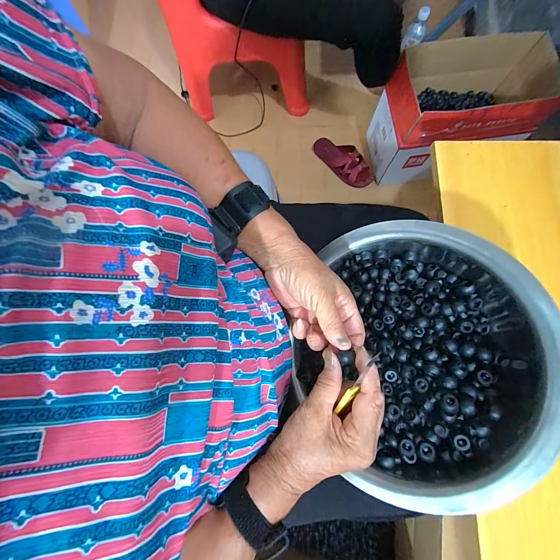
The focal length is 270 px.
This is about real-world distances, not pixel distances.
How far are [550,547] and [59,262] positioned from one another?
0.55 metres

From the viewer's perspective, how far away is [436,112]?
627 millimetres

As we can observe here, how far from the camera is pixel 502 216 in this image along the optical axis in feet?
1.24

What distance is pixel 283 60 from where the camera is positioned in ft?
2.57

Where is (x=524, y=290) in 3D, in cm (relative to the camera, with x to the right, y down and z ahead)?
(23.2, 1.0, 25.1)

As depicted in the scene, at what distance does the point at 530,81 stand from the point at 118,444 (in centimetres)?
118.1

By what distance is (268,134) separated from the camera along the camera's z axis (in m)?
0.96

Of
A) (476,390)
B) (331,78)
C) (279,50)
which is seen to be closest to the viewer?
(476,390)

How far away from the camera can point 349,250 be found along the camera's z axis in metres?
0.35

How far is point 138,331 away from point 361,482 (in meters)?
0.29

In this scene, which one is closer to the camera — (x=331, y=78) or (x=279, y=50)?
(x=279, y=50)

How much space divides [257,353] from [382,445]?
19.3 cm

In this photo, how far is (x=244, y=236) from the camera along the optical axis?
11.42 inches

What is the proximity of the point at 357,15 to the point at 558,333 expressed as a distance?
2.562 ft

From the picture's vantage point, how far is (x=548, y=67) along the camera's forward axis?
0.69m

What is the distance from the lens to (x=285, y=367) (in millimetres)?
304

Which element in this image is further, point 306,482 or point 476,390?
point 476,390

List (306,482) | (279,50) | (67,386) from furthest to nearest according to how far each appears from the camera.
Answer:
(279,50), (306,482), (67,386)

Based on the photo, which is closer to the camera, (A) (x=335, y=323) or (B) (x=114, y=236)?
(B) (x=114, y=236)

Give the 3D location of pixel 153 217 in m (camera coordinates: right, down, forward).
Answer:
(-0.079, -0.039, 0.173)

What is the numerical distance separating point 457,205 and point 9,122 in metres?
0.46

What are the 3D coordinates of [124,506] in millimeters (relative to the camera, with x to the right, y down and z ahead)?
(-77, 112, 142)

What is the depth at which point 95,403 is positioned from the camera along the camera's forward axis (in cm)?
14.4
